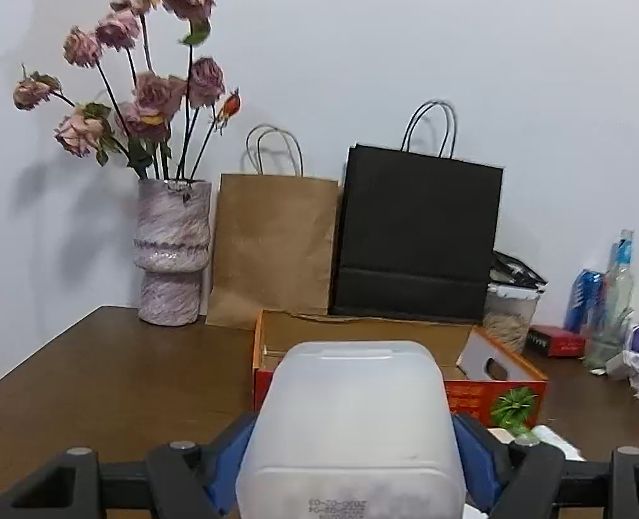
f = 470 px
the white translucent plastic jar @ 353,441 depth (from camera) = 10.3 cm.
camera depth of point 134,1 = 56.3 cm.
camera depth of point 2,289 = 84.7 cm.
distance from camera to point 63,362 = 55.6 cm.
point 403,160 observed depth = 72.7 cm.
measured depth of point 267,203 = 78.5 cm.
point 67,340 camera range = 63.4 cm.
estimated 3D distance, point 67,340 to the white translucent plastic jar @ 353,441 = 66.2 cm.
